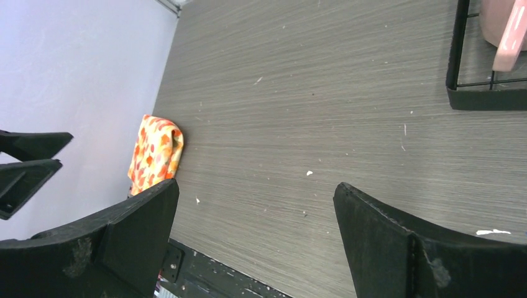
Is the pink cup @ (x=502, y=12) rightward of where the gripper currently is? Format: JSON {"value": true}
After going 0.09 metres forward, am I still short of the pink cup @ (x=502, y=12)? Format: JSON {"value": true}
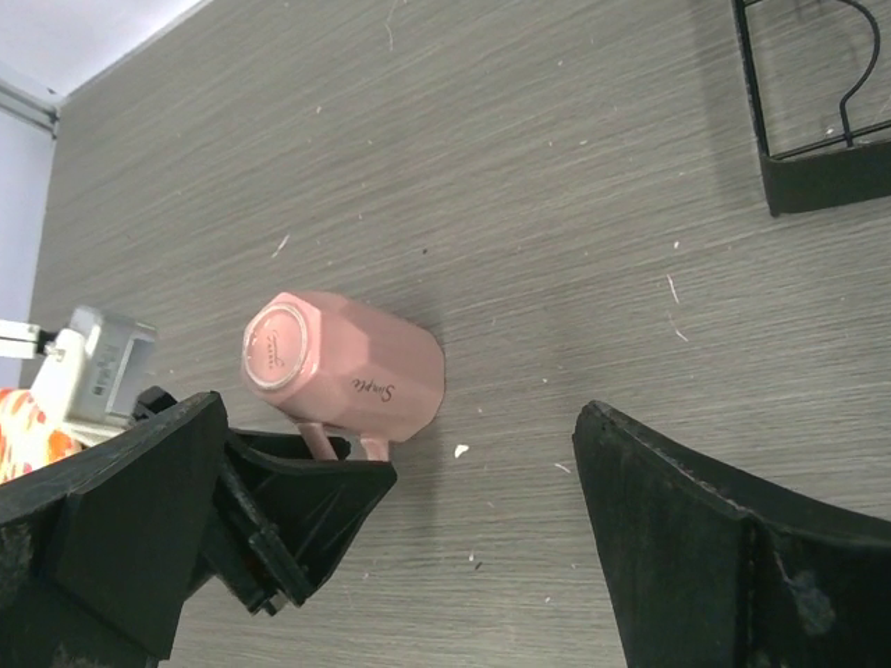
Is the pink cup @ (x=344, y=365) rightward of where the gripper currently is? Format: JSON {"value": false}
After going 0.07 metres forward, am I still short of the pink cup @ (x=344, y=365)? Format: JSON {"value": true}
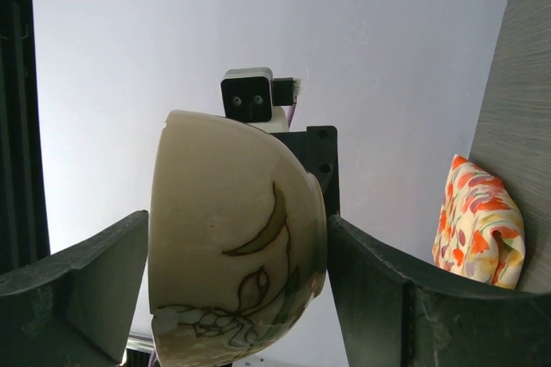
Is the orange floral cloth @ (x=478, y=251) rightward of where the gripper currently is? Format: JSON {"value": true}
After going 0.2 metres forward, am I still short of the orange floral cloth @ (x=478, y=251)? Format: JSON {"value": false}
